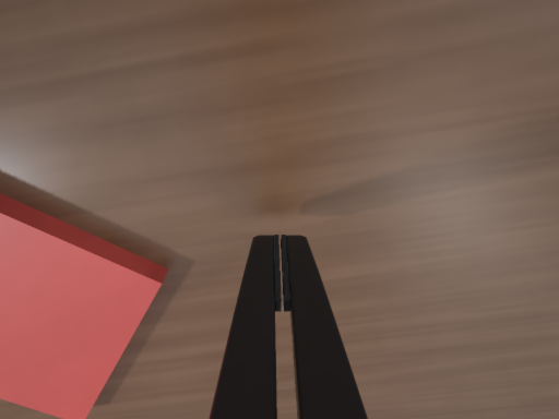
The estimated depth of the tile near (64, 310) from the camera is 12.5 centimetres.
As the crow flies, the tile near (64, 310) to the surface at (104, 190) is 4.9 centimetres.
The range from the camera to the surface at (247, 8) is 8.9 centimetres.
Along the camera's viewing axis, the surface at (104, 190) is 11.2 centimetres out.
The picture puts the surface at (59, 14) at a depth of 9.0 centimetres.
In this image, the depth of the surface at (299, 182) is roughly 11.1 centimetres.
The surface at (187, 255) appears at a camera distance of 12.4 centimetres.
